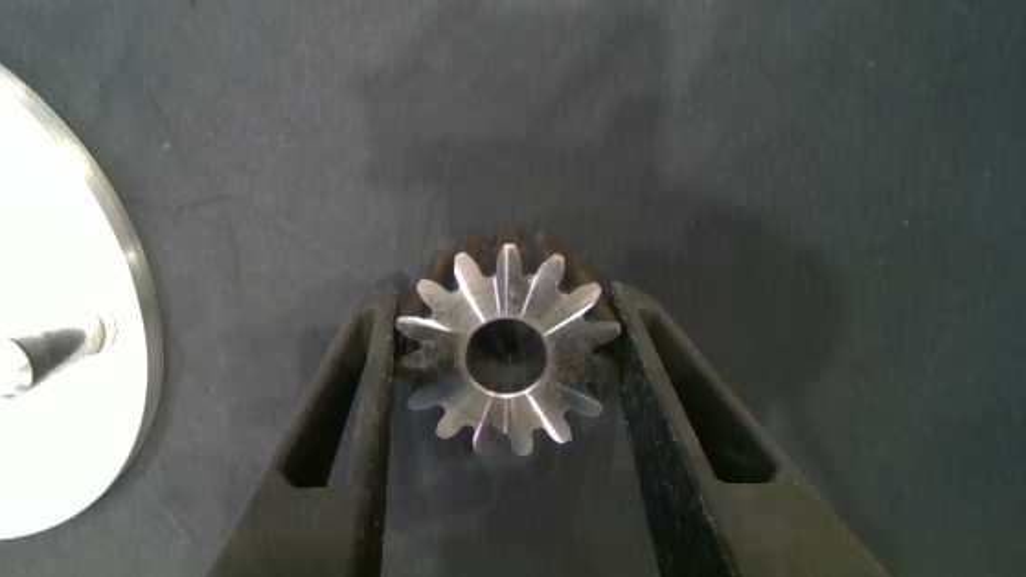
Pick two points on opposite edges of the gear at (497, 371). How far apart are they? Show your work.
Physical size ≈ 3.9 cm
Endpoints: (480, 451), (521, 264)
Apparent size = √((521 − 480)² + (451 − 264)²) = 191 px
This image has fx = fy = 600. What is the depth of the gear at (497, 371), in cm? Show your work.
Distance = focal length × physical size / apparent size = 600 × 3.9 / 191 = 12.3 cm
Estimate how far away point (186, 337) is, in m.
0.146
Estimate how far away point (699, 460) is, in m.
0.079
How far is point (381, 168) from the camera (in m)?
0.127
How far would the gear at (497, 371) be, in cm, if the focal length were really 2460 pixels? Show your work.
Distance = focal length × physical size / apparent size = 2460 × 3.9 / 191 = 50.2 cm
